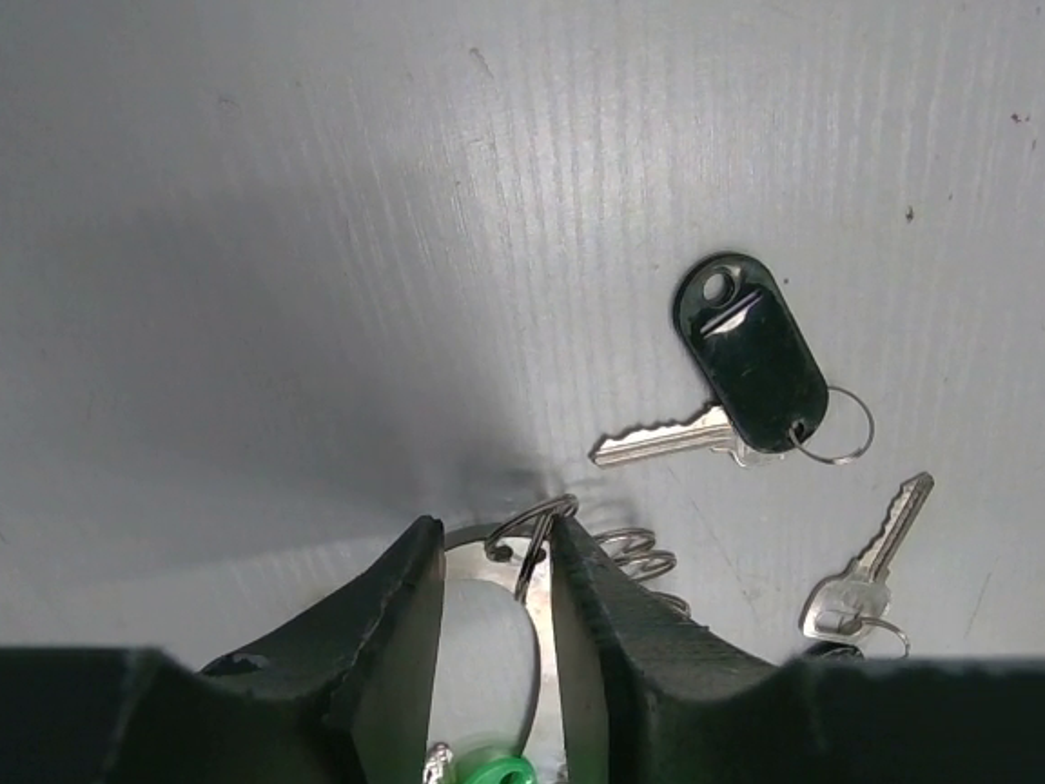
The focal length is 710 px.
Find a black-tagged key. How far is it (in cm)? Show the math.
Location: (739, 331)
Edge pixels: (706, 377), (796, 327)
Span in the image = √((796 − 706)² + (377 − 327)²) = 103 px
Real span ≈ 2.2 cm
Distance = focal length × real span / span in the image = 710 × 2.2 / 103 = 15.2 cm
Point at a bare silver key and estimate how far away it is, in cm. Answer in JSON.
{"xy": [855, 594], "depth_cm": 19.3}
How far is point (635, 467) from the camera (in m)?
0.161
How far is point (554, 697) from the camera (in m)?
0.184
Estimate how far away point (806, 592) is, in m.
0.190
